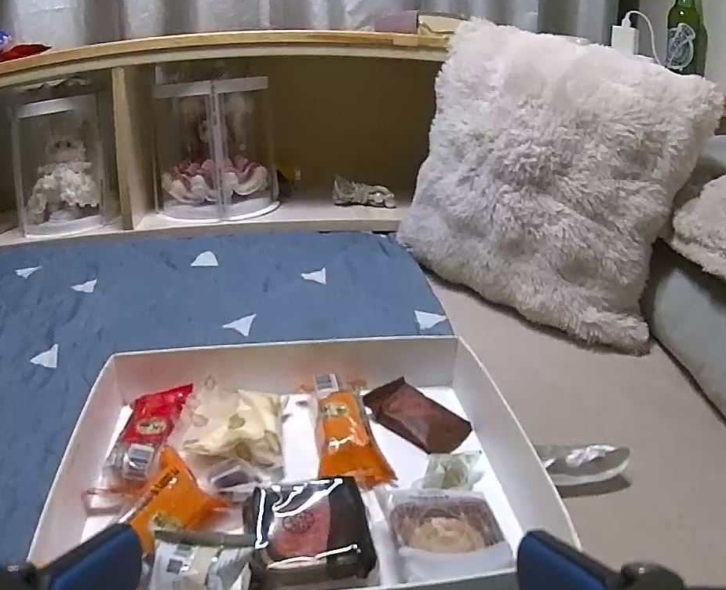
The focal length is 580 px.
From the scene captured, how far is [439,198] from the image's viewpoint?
29.19 inches

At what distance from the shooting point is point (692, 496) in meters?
0.431

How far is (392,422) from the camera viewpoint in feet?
1.545

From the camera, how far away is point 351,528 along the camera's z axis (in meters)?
0.324

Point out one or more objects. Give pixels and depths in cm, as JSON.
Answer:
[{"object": "dark snack wrapper", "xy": [313, 522], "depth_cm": 32.9}]

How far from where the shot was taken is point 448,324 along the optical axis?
636mm

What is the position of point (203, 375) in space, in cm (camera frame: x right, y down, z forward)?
(-14.1, 6.9, 50.1)

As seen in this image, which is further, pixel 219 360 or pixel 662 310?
pixel 662 310

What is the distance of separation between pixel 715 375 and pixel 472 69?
473mm

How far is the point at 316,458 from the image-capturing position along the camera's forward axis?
435 mm

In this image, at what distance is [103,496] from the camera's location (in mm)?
368

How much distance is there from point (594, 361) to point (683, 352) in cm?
11.4

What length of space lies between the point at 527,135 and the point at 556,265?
155mm

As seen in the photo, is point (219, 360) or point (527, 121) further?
point (527, 121)

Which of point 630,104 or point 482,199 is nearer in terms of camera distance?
point 630,104

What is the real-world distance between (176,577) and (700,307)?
1.951 feet

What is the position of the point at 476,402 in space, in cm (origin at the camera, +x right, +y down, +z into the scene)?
(9.6, 8.8, 47.9)

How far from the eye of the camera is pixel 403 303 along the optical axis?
2.201 feet
